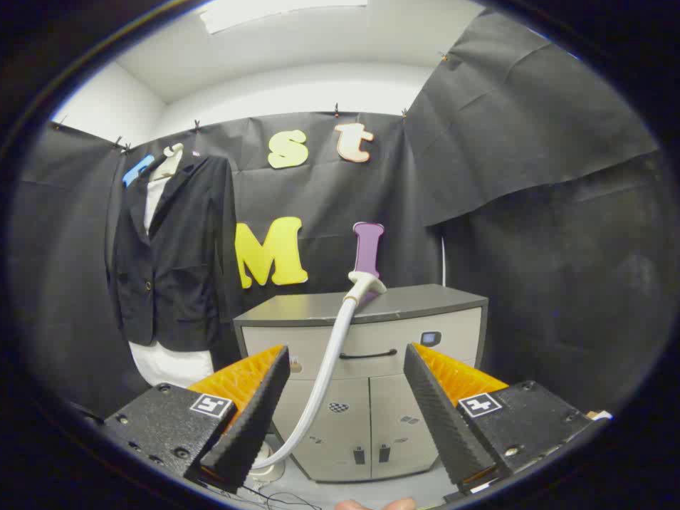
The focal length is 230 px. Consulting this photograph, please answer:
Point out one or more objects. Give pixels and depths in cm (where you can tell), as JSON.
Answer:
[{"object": "dark handle", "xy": [369, 354], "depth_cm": 40.7}, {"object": "hanger", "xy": [169, 161]}]

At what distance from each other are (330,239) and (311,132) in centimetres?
64.2

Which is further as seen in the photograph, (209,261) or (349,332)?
(209,261)

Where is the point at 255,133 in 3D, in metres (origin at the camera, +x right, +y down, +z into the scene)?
(-0.443, -0.720, 0.970)

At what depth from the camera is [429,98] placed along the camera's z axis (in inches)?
27.31

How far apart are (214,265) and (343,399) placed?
474 mm

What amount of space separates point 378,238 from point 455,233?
35.2 cm

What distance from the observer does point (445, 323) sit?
1.348 feet

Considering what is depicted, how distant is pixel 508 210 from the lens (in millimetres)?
513

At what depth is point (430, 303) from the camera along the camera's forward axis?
451 millimetres

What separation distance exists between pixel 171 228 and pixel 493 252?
936 mm

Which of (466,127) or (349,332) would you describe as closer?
(349,332)

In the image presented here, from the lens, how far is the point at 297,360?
0.41 m

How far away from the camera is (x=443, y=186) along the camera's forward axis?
755mm

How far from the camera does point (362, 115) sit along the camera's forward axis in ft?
3.32

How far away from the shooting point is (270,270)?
0.92 meters

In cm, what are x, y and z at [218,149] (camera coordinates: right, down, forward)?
(-63.0, -62.0, 93.9)

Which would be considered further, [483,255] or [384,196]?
[384,196]
